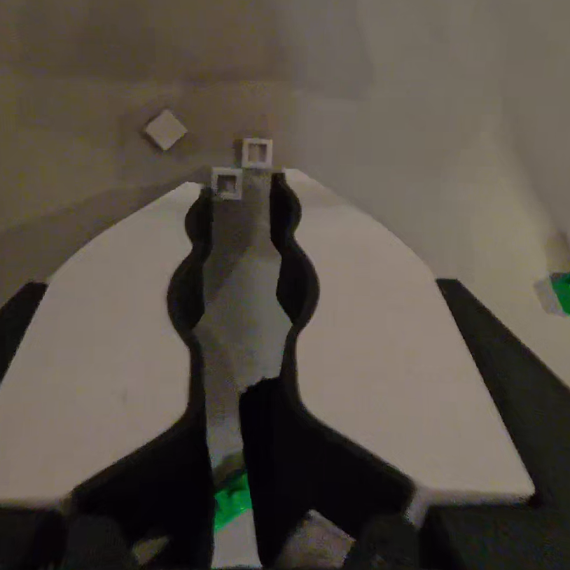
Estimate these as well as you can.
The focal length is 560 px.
**Question:** Work out how far pixel x=138, y=324 is from the camera's viewpoint.
**Answer:** Roughly 8.6 cm

**Question:** Kindly provide the distance between pixel x=24, y=351 and pixel x=138, y=324.
**Answer:** Roughly 1.6 cm

**Question:** Could you estimate how far pixel x=24, y=351 is from the camera?
**Answer:** Roughly 8.1 cm

**Question:** Depth of pixel x=264, y=39 from the viewer?
**Answer:** Roughly 14.6 cm

**Question:** camera to pixel x=532, y=75 distance pls
**Answer:** Roughly 16.1 cm

**Question:** Estimate how far from the lens pixel x=191, y=10 is.
**Answer:** Roughly 14.1 cm

